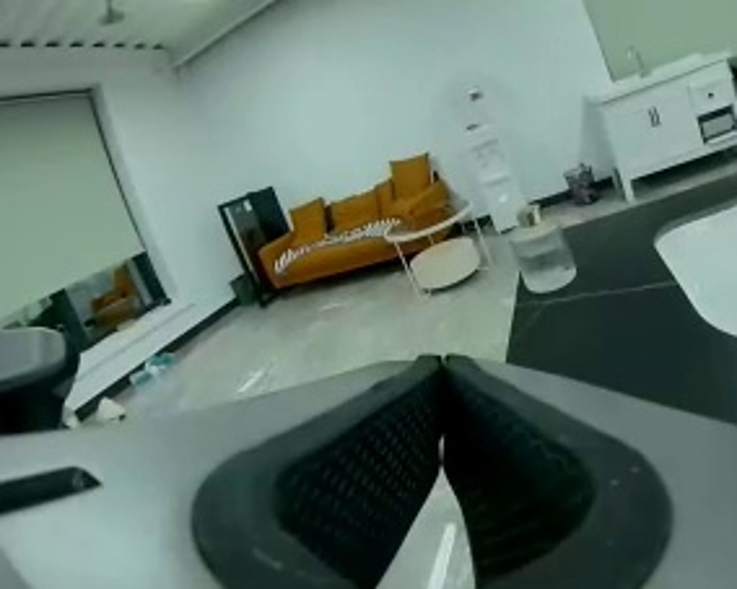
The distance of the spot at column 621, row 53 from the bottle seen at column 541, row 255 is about 3.1 m.
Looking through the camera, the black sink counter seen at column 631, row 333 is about 0.3 m away.
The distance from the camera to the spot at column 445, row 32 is 2.7 m.
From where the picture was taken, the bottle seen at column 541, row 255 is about 0.4 m away.
